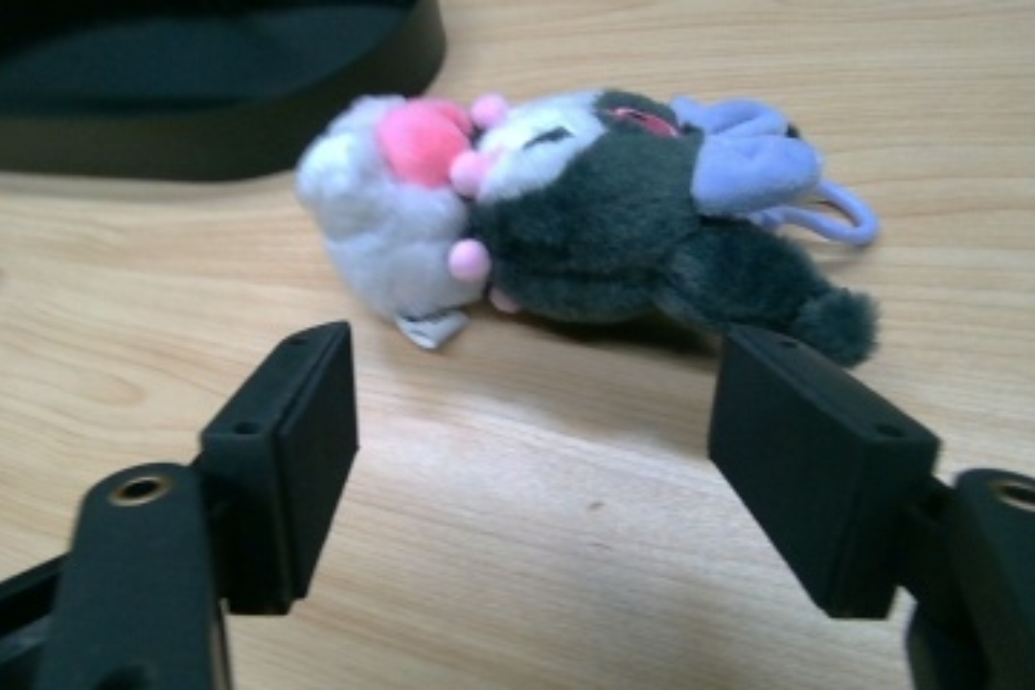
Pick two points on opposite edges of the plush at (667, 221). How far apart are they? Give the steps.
Real size ~ 14.5 cm
Endpoints: (301, 190), (868, 238)
Apparent size = sqrt((868 - 301)**2 + (238 - 190)**2) = 569 px
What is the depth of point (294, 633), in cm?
13.1
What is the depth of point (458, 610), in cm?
12.8
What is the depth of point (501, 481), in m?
0.144
